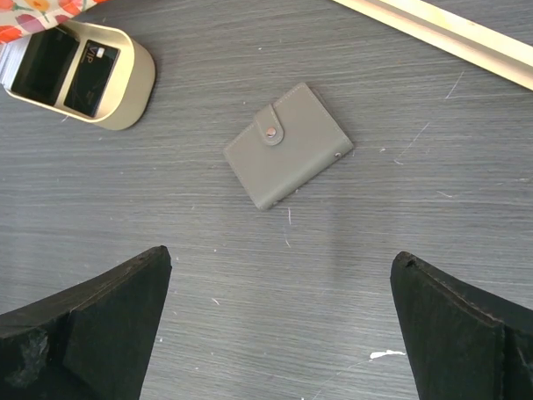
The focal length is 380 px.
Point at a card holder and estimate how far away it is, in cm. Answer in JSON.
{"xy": [291, 142], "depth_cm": 34.8}
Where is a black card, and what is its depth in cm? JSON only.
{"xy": [92, 74], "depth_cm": 44.2}
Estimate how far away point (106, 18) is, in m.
0.45
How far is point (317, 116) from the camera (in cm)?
34.2
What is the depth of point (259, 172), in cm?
35.5
